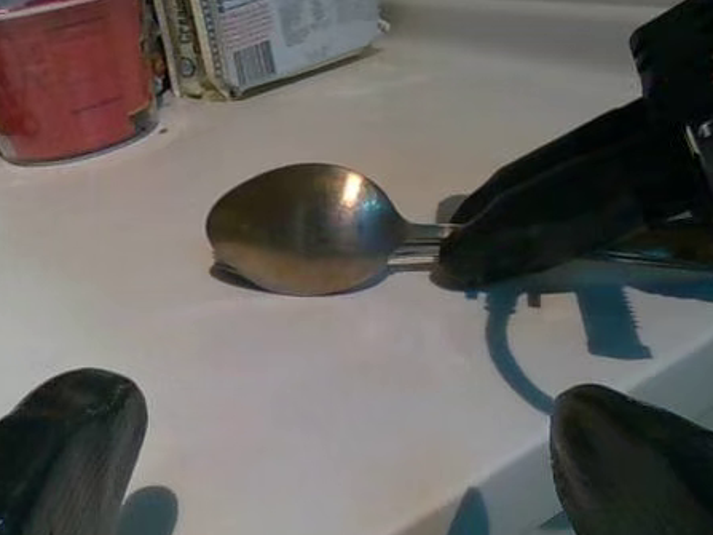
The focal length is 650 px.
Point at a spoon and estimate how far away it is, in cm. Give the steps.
Location: (302, 229)
Edge pixels: (328, 163), (328, 294)
Span in the image = 294 - 163 = 131 px
Real span ~ 4.3 cm
Depth = focal length * real span / span in the image = 650 * 4.3 / 131 = 21.3 cm
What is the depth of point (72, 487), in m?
0.077
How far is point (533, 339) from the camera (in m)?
0.187
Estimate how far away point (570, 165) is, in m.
0.180
